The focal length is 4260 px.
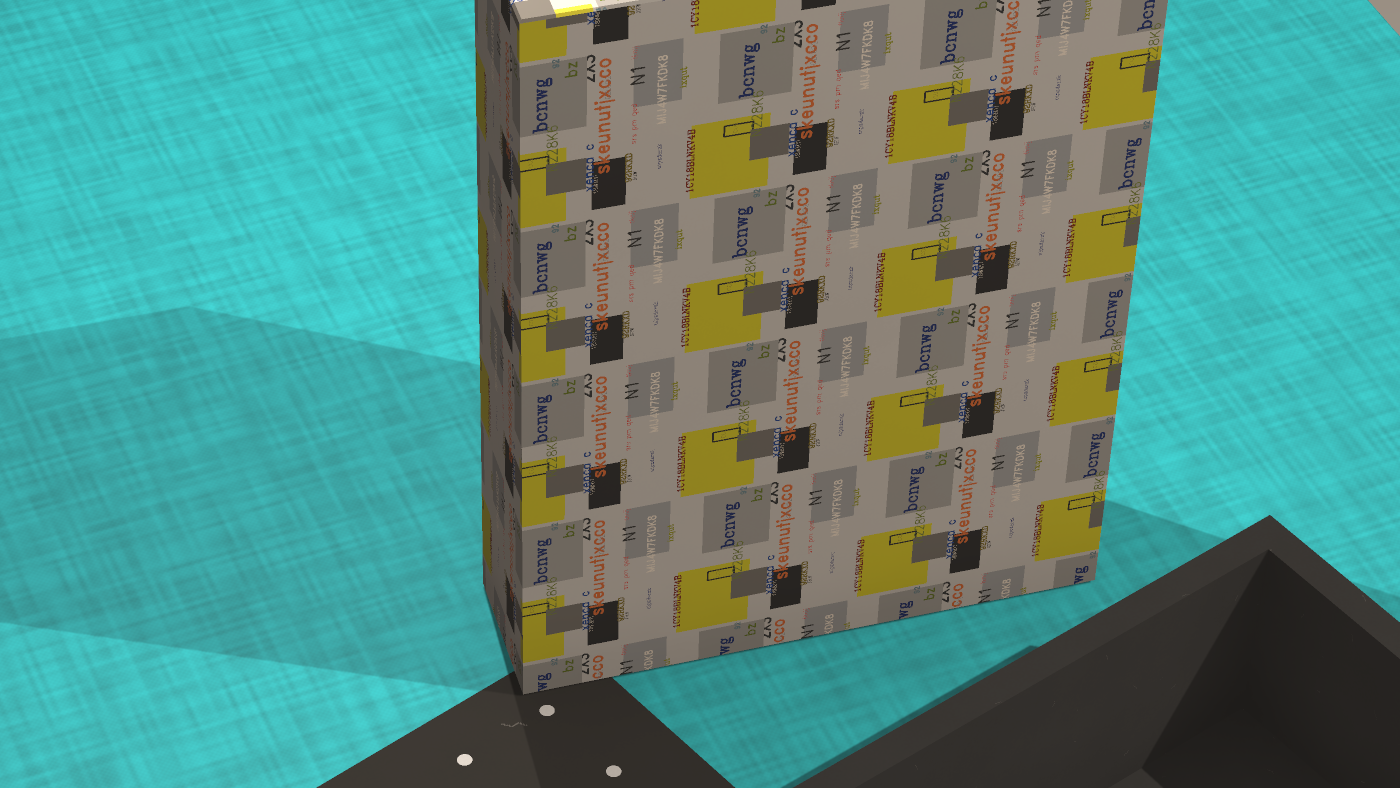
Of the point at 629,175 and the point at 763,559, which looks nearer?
the point at 629,175

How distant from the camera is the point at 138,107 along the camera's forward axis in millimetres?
1571

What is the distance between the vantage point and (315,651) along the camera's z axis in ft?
4.505

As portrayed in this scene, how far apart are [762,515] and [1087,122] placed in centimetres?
16.9

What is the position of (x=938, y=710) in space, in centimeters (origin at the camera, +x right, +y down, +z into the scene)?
(7.0, 9.3, 125.9)

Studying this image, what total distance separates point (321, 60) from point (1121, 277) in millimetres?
402

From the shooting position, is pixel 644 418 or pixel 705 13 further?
pixel 644 418

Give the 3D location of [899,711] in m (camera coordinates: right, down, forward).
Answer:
(0.064, 0.101, 1.360)

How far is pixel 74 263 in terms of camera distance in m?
1.507

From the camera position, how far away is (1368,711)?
4.277 ft

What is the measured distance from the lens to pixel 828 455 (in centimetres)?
132.6

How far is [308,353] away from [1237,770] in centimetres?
35.9

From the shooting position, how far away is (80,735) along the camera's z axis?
1344 mm

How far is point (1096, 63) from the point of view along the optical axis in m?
1.247

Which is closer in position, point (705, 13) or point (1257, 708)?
point (705, 13)

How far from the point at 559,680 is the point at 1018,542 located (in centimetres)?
15.5

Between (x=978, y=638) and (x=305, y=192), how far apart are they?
1.042 feet

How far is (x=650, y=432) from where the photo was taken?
1297mm

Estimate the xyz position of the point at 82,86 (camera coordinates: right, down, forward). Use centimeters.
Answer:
(-22.9, -11.4, 157.9)

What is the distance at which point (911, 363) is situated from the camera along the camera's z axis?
1309 millimetres
